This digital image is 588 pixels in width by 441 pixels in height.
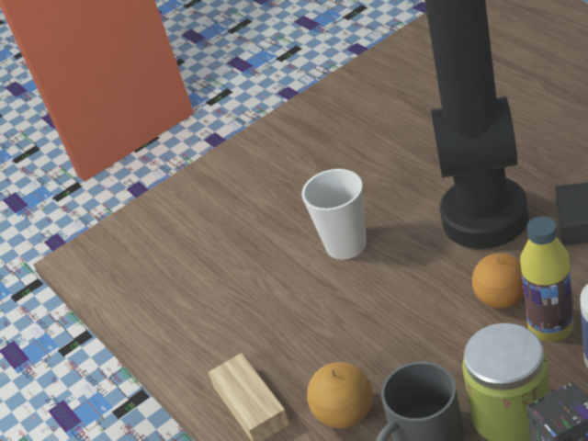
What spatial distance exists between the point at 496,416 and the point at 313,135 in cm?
62.7

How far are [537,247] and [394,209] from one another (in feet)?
1.078

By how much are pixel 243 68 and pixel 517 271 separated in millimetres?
1770

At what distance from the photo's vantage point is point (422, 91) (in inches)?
65.27

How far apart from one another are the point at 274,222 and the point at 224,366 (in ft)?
0.905

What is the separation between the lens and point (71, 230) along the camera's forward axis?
258.9 centimetres

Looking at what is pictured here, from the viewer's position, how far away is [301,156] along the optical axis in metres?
1.605

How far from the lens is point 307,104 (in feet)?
5.569

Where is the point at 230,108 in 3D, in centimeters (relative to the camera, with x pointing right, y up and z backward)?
(-16.3, 28.4, -281.2)

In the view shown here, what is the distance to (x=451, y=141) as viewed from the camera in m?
1.296

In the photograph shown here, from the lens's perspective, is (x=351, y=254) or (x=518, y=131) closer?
(x=351, y=254)

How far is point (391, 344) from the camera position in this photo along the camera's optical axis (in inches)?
51.35

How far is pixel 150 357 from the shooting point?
1.374m

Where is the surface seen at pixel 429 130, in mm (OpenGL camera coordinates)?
(195, 129, -1585)

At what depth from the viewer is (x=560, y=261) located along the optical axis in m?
1.183

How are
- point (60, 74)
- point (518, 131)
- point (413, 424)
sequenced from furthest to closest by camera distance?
point (60, 74)
point (518, 131)
point (413, 424)

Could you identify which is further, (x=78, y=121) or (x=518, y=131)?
(x=78, y=121)
